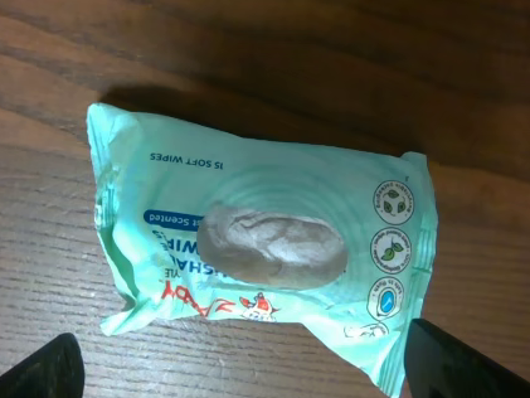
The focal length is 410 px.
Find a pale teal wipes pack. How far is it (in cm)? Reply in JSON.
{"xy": [175, 166], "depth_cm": 12.1}
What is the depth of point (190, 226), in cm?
11.9
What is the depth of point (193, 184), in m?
0.120
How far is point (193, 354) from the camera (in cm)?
16.5
